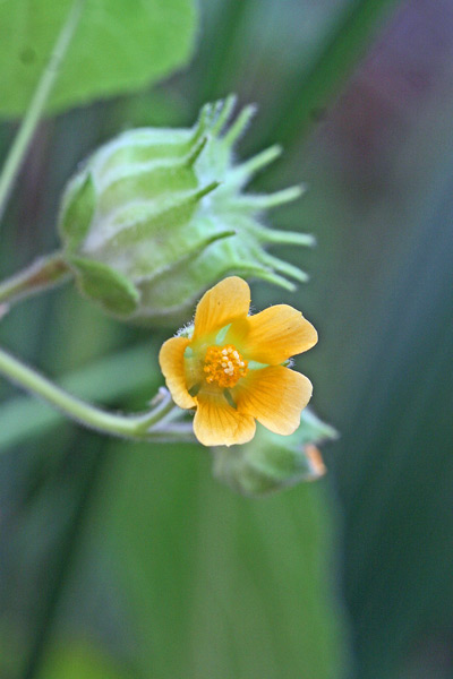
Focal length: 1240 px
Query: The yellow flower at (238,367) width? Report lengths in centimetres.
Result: 1.5
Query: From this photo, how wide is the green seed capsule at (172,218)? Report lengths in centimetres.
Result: 1.9
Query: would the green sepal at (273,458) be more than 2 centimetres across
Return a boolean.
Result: False
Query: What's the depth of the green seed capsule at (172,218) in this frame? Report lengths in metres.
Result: 0.128
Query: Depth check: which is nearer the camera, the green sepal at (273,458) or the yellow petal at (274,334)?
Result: yellow petal
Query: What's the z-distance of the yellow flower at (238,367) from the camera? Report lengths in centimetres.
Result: 11.6
